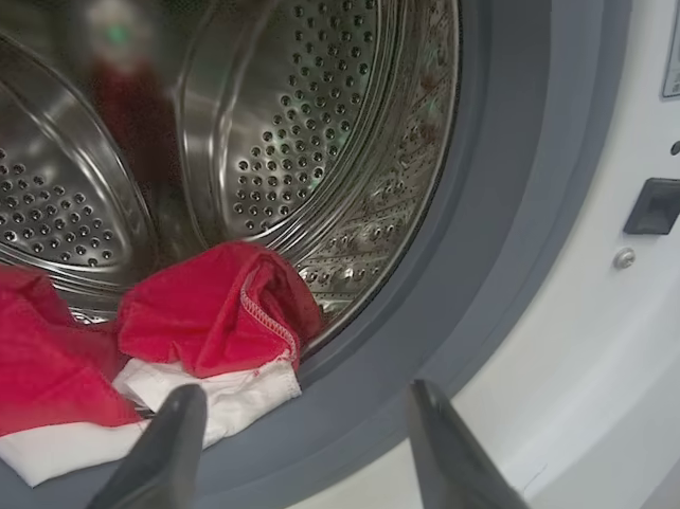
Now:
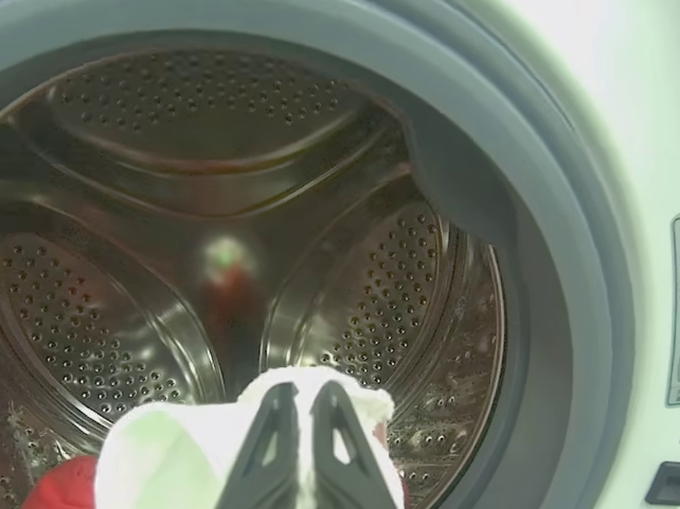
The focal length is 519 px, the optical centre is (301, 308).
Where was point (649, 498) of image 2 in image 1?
[628, 228]
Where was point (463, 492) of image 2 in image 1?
[411, 253]
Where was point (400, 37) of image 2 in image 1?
out of view
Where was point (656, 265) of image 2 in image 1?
out of view
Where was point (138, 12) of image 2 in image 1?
out of view
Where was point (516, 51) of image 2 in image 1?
out of view
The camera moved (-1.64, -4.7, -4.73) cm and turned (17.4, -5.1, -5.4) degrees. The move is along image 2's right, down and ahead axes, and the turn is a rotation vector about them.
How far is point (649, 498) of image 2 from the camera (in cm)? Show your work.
Match in image 1: (628, 228)
Lens distortion: too large to triangulate
Estimated depth ≈ 23.2 cm
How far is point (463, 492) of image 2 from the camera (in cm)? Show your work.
Match in image 1: (411, 253)
Lens distortion: small
Without the rotation = (411, 253) rotated by (-17.4, 5.1, 5.4) degrees = (460, 426)
Shift in y = 426 - 492 = -66 px
Pixels from centre = 426 - 308 = 118 px
Depth = (focal length · move down - pixels from centre · move ahead) / shift = (519 · (-4.7) - 118 · (-4.73)) / (-66) = (-2439.3 - (-558.14)) / (-66) = -1881.16 / (-66) = 28.5 cm
